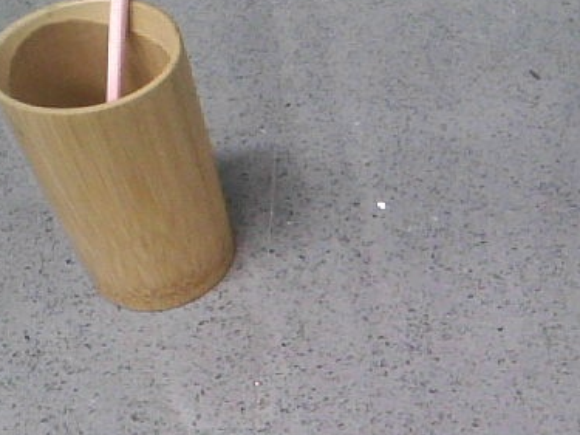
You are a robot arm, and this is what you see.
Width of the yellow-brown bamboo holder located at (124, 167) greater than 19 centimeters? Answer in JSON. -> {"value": false}
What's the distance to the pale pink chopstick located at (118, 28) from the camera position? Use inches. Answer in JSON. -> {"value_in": 13.0}
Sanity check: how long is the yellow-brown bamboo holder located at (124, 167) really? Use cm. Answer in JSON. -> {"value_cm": 14.8}
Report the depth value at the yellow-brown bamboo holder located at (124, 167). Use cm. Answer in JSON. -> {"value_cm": 31.4}
